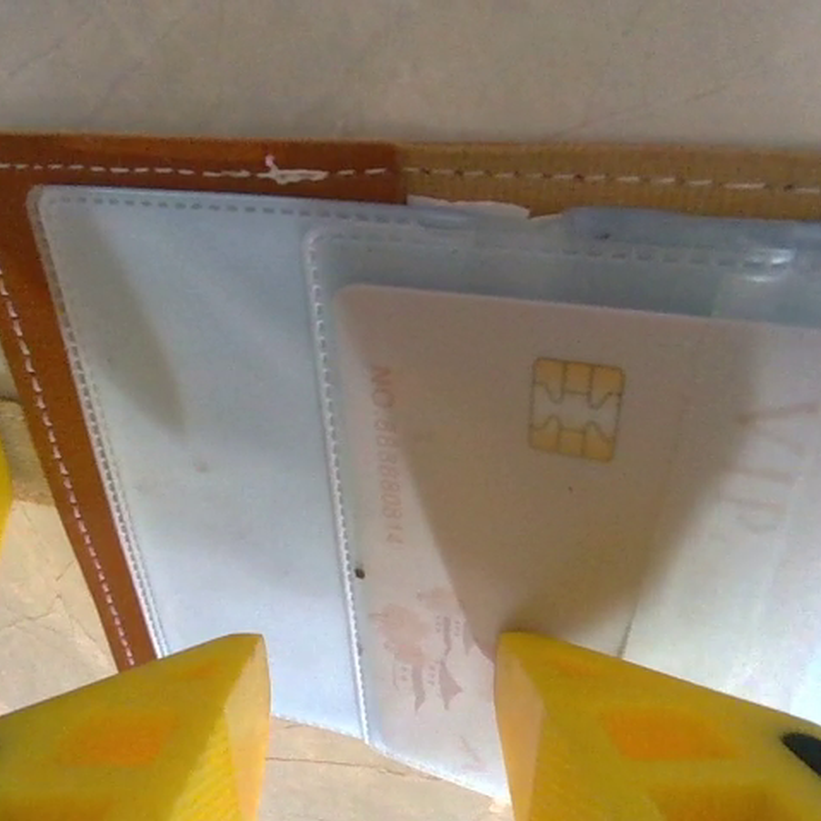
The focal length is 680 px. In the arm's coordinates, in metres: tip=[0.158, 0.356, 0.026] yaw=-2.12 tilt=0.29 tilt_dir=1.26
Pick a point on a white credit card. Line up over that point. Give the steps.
White credit card: pixel (609, 480)
Where the gripper would land: (401, 608)
Gap right in the image ≈ 0.025 m
Gap up in the image ≈ 0.030 m
Image right, in the arm's axes = (cos(yaw), sin(yaw)) = (cos(-2.12), sin(-2.12)) = (-0.522, -0.853)
Image up, in the arm's axes = (-sin(yaw), cos(yaw)) = (0.853, -0.522)
Move = gap right · image right + gap up · image up = 0.025 · (-0.522, -0.853) + 0.030 · (0.853, -0.522) = (0.013, -0.037) m
Target = tip + move = (0.158, 0.356) + (0.013, -0.037) = (0.171, 0.319) m
Distance to move = √(0.013² + (-0.037)²) = 0.039 m
Lined up before the move (within 0.02 m)? 0.039 ≥ 0.02, so no
